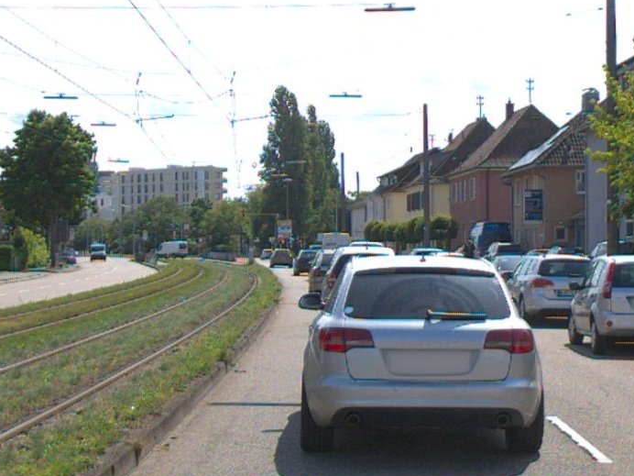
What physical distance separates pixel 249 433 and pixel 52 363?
579cm

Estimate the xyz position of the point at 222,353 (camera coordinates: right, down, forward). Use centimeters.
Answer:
(-122, 142, 1915)

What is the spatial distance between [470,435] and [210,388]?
600cm

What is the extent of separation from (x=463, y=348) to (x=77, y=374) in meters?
6.94

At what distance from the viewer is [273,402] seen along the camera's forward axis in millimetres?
15079

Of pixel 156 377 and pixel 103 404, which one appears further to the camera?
pixel 156 377

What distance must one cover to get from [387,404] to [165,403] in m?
3.80

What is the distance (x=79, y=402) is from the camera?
13739 millimetres

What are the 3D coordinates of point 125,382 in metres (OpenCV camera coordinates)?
(-2.00, 1.44, 15.61)

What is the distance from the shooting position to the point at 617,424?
524 inches

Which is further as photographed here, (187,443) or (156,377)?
(156,377)

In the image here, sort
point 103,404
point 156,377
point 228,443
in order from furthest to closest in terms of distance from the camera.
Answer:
point 156,377
point 103,404
point 228,443

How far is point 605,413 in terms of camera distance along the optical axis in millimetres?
14190

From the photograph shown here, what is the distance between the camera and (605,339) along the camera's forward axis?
73.3 feet

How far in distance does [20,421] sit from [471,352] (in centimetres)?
408

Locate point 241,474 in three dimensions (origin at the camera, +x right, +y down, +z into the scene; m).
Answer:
(-0.52, 1.57, 10.29)

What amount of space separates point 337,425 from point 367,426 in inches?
20.6

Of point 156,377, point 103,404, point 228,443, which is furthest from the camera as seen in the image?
point 156,377

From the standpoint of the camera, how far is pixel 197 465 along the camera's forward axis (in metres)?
10.6

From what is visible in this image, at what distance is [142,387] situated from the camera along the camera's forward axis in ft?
49.1

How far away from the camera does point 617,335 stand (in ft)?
74.6

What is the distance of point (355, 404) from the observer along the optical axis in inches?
400
